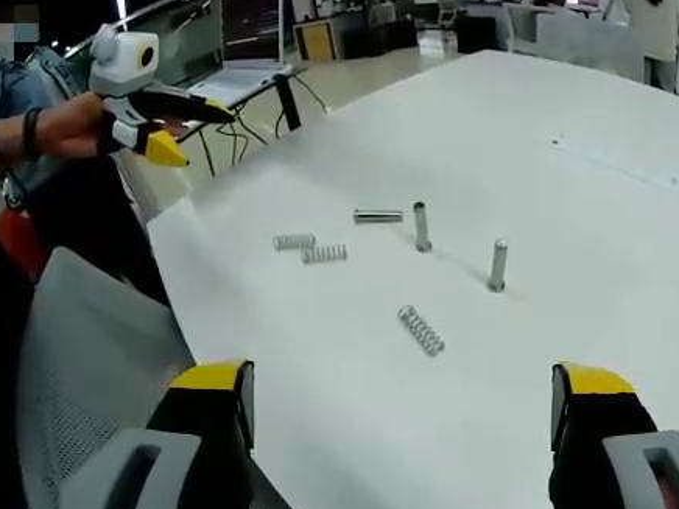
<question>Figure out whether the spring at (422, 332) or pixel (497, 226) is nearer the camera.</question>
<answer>It's the spring at (422, 332).</answer>
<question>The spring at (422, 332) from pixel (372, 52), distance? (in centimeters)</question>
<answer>Estimated: 503.2 centimetres.</answer>
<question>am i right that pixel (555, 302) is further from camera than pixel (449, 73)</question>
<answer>no</answer>
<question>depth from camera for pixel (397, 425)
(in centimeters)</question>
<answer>Approximately 22.2 centimetres.</answer>
